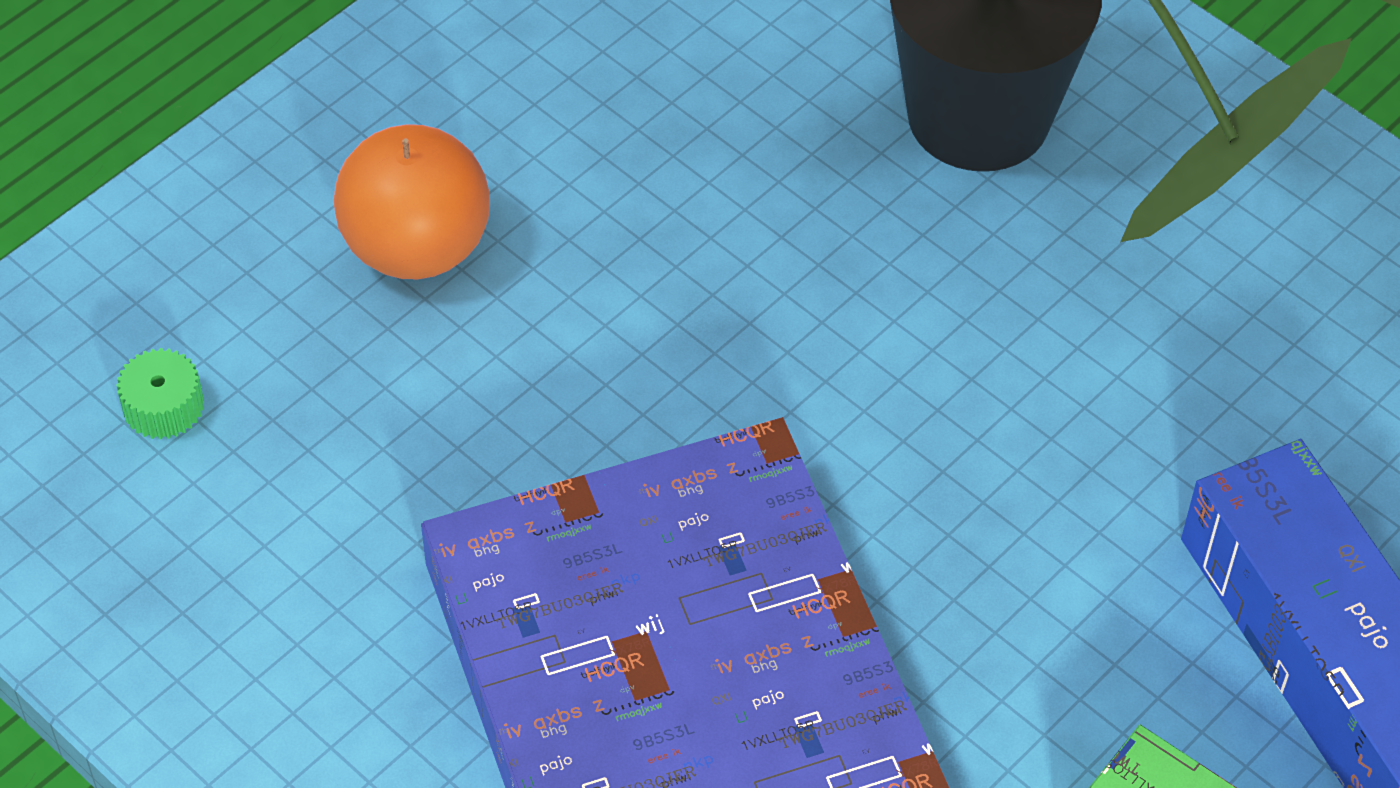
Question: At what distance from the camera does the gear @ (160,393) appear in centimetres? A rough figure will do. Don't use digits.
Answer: One hundred twenty-four centimetres

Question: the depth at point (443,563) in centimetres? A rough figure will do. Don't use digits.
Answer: One hundred eighteen centimetres

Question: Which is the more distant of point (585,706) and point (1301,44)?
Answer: Point (1301,44)

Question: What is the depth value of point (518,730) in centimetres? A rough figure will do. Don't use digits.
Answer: One hundred fourteen centimetres

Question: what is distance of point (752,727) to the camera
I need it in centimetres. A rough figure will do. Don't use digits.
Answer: One hundred fourteen centimetres

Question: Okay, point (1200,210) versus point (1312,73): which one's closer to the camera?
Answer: Point (1312,73)

